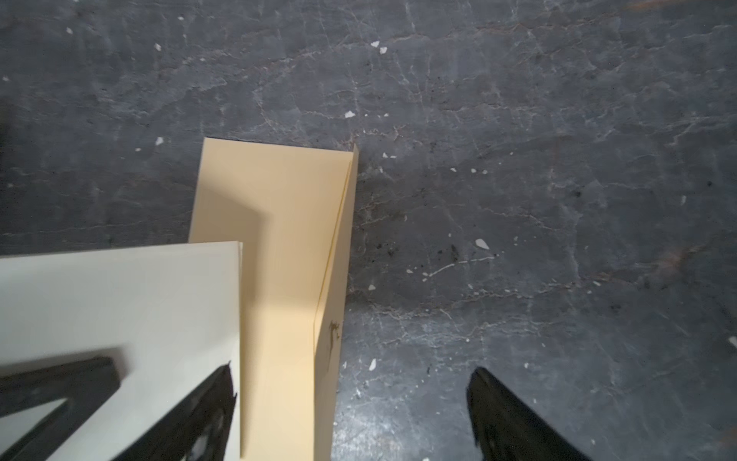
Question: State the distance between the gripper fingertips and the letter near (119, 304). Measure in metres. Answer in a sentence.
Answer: That's about 0.10m.

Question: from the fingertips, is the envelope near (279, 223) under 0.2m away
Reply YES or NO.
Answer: YES

